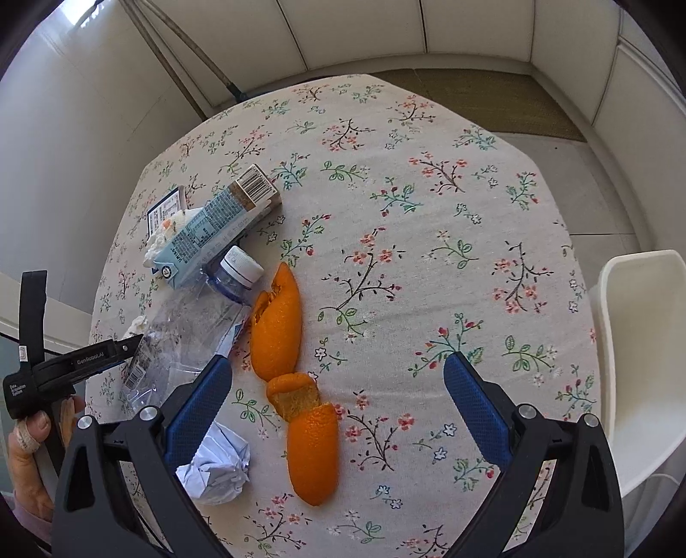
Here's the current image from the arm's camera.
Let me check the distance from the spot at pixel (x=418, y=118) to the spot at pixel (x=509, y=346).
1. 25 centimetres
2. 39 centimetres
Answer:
1.
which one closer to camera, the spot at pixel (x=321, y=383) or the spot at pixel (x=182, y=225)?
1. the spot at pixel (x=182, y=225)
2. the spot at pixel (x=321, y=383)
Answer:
2.
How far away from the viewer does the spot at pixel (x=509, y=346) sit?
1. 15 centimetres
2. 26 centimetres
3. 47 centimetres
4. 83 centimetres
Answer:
1.
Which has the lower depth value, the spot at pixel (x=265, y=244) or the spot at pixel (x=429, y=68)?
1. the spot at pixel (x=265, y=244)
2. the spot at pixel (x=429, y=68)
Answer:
1.
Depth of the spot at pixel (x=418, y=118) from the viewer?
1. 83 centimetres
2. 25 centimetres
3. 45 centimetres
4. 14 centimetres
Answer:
2.
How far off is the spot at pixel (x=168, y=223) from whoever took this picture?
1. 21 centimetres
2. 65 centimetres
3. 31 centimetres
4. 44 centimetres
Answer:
1.
